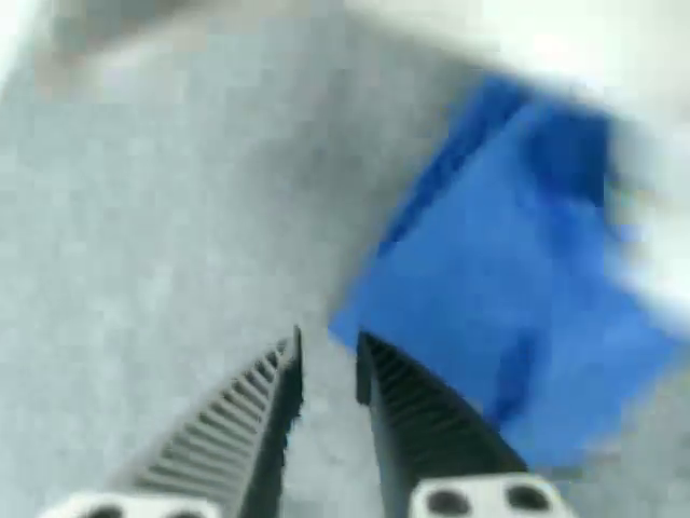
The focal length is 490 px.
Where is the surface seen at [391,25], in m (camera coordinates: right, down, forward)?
(0.023, -0.090, 0.194)

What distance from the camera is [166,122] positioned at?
0.210 metres

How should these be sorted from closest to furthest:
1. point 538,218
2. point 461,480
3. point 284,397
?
point 461,480 < point 284,397 < point 538,218

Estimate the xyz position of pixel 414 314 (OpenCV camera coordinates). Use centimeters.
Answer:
(3.4, 2.5, 20.8)

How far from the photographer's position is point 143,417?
0.771 feet

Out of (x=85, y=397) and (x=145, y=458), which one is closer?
(x=145, y=458)

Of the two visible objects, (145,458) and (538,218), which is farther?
(538,218)

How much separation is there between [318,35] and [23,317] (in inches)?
7.37

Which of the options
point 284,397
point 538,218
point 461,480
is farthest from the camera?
point 538,218

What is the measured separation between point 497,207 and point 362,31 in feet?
0.289

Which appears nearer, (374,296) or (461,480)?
(461,480)

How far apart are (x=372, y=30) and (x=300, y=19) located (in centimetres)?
2.9

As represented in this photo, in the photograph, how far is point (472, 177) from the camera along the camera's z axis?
0.196m

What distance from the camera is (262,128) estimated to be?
20.6 cm

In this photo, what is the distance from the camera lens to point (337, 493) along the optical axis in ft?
0.749

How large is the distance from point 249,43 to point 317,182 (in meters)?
0.063

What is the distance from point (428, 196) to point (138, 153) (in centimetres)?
12.5

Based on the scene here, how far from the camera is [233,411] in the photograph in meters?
0.096

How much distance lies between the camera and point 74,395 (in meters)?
0.239

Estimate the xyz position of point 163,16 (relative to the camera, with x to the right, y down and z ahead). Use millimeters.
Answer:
(-71, -99, 204)

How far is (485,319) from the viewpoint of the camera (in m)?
0.204

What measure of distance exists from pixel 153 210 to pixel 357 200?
9.0 cm

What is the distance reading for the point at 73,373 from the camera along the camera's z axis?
0.236 meters
